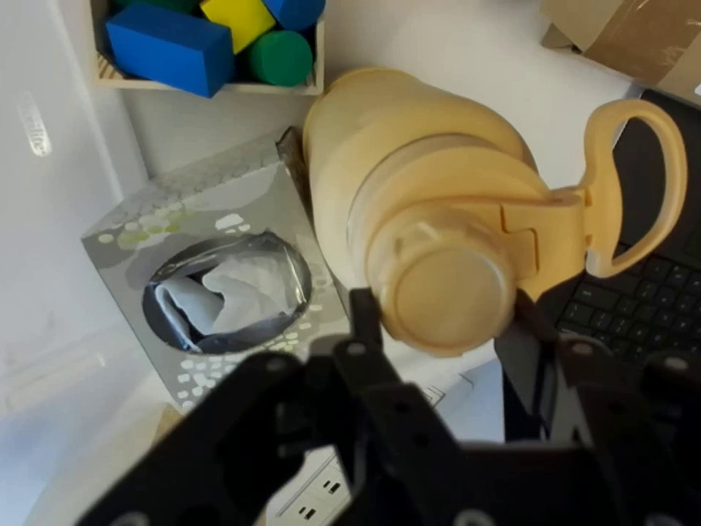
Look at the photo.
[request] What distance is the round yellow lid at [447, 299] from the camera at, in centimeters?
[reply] 14.9
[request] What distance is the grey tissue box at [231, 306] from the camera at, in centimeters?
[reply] 25.3
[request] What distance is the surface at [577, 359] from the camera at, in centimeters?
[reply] 12.2
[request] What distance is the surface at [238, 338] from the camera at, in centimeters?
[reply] 28.6
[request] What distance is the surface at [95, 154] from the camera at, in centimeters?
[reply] 34.9
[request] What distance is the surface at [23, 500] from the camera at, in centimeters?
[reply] 46.8
